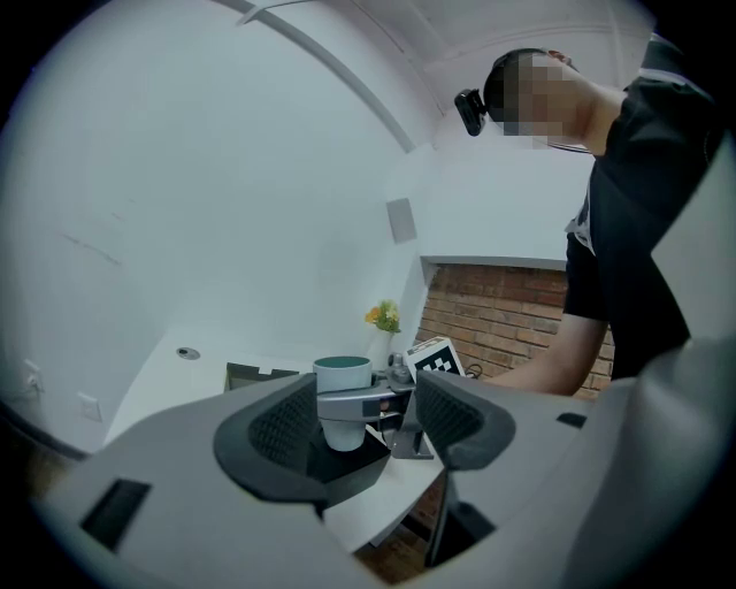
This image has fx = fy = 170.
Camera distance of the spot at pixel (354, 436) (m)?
0.201 m
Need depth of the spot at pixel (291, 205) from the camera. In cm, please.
55.0 cm
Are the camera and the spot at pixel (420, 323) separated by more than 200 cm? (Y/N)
N
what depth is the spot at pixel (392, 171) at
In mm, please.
849 mm
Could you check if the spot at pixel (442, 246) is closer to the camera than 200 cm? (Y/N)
Y
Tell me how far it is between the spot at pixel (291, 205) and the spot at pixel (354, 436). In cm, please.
67.0 cm
